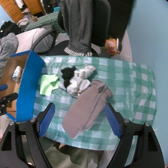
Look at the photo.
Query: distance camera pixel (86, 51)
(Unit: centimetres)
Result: 57.8
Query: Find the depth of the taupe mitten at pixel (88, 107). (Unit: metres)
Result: 0.238
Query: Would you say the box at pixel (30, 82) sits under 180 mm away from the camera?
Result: no
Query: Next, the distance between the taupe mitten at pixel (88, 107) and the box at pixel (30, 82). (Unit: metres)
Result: 0.259
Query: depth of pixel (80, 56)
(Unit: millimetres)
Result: 354
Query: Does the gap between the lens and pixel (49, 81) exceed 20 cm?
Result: yes
